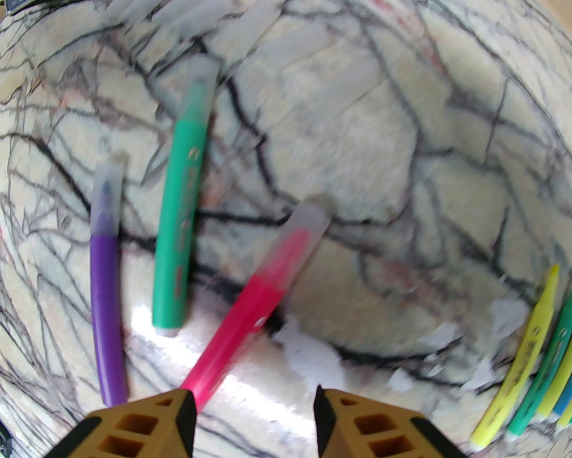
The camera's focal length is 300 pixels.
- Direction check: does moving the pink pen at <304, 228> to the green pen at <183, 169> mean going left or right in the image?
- left
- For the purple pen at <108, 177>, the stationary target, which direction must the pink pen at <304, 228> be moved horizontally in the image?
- left
